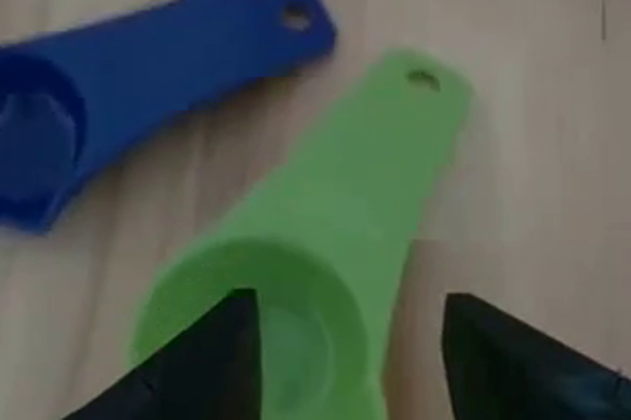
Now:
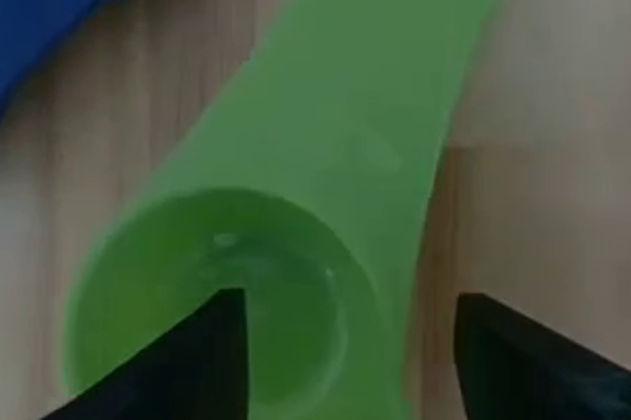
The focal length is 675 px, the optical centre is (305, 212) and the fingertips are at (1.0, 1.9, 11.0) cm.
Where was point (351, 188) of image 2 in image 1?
[358, 240]
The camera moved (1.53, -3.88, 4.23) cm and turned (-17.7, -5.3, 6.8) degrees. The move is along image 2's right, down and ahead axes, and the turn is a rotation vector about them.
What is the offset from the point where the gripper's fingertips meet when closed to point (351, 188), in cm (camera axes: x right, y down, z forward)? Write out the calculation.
Match in image 1: (358, 240)
Lens distortion: small
Corrected for the turn = (358, 240) rotated by (17.7, 5.3, -6.8) degrees = (415, 16)
Disparity in y = 16 - 188 = -172 px
Pixels from centre = 16 - 212 = -196 px
Depth = (focal length * move down - pixels from centre * move ahead) / disparity = (675 * (-3.88) - (-196) * 4.23) / (-172) = (-2619 - (-829.08)) / (-172) = -1789.92 / (-172) = 10.4 cm
Right of the camera = (x - centre x) * depth / focal length = (351 - 305) * 10.4 / 675 = 0.7 cm
Down from the camera = (y - centre y) * depth / focal length = (188 - 212) * 10.4 / 675 = -0.4 cm
From the fingertips = (right, down, depth) - fingertips = (0.7, -0.4, 10.4) - (1.0, 1.9, 11.0) = (-0.3, -2.3, -0.6) cm
Between the fingers? no
